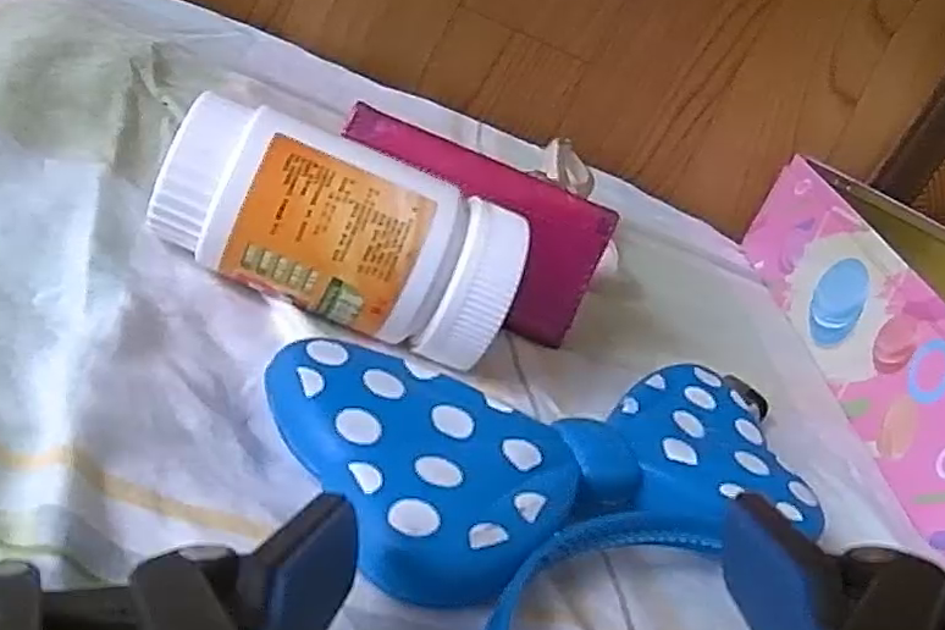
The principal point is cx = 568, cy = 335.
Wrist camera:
The camera defines the axes x right, y down, z forward. What's the position of the orange label relative to it in centimetres?
(-5.6, -1.7, 24.2)
What are the coordinates, in centimetres, of the magenta wallet in a camera-centered frame with axes x right, y down, z forward?
(1.0, -2.6, 31.3)
